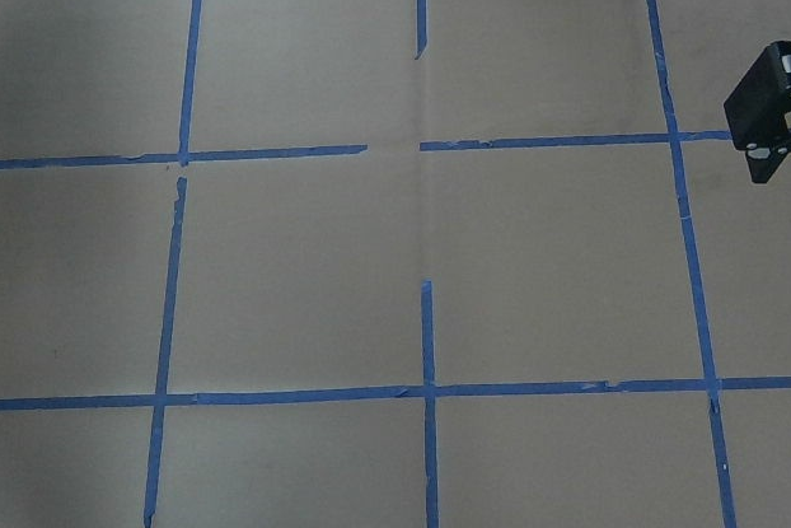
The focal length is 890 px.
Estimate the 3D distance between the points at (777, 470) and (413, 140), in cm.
43.7
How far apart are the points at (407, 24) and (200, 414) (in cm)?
44.1
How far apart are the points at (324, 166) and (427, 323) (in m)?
0.188
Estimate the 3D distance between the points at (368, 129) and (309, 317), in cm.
19.9
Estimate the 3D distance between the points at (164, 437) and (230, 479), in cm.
7.1
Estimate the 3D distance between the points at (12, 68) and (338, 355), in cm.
47.5
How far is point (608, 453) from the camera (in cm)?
75.6
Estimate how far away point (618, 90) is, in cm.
89.9
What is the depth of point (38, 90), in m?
0.940
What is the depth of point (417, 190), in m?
0.866
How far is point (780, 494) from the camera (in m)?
0.737
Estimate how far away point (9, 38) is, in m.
0.964
